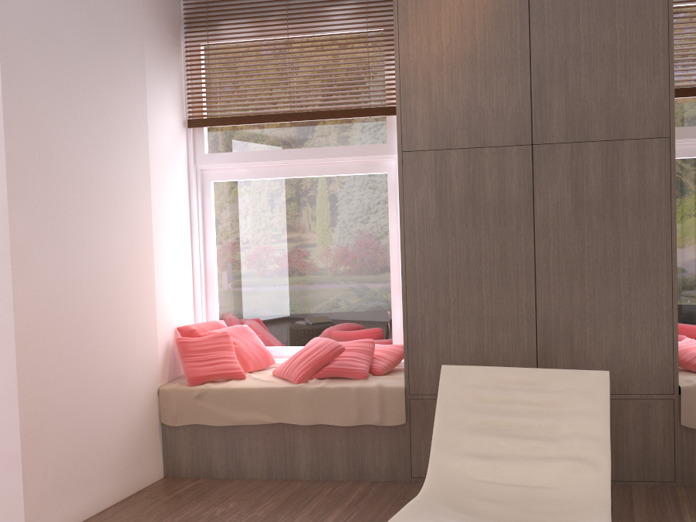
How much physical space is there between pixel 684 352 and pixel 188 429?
9.34ft

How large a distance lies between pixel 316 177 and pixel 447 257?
1.22 m

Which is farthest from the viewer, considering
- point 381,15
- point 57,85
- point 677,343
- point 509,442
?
point 381,15

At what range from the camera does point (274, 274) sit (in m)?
4.54

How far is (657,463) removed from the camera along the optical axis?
355cm

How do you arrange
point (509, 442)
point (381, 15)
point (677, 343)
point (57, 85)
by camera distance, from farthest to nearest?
point (381, 15) > point (677, 343) > point (57, 85) > point (509, 442)

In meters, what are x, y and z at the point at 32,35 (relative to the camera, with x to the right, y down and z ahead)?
(-1.43, -1.02, 3.11)

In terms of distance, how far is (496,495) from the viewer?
8.72 feet

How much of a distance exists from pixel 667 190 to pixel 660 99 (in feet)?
1.53

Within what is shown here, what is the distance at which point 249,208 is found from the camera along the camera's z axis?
15.0 ft

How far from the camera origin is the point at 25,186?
3.05 meters

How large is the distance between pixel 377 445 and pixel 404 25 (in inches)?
89.5

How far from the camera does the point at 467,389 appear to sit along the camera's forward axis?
2.93 m

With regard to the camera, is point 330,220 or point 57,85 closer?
point 57,85

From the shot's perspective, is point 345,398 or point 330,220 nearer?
point 345,398

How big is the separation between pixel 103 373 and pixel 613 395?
2639 millimetres

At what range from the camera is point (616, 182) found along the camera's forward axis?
3.54 meters

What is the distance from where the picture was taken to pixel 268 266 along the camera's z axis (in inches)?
179

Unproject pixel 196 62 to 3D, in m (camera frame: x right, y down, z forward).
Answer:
(-0.99, -1.30, 4.50)

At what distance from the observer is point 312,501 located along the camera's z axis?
348 cm

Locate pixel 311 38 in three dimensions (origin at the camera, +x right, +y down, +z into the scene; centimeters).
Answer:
(-24, -142, 441)

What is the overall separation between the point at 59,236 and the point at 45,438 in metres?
0.94

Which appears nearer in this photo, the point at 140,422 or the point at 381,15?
the point at 140,422
